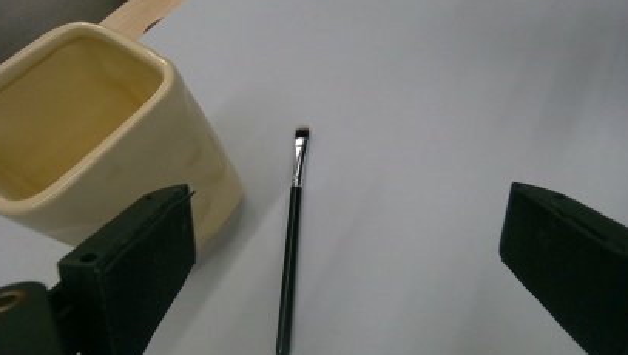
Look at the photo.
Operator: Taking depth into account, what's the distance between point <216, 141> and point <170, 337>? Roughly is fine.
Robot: ~114 millimeters
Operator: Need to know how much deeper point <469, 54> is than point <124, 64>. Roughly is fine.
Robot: ~105 millimeters
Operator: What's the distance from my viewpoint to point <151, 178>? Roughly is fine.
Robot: ~140 millimeters
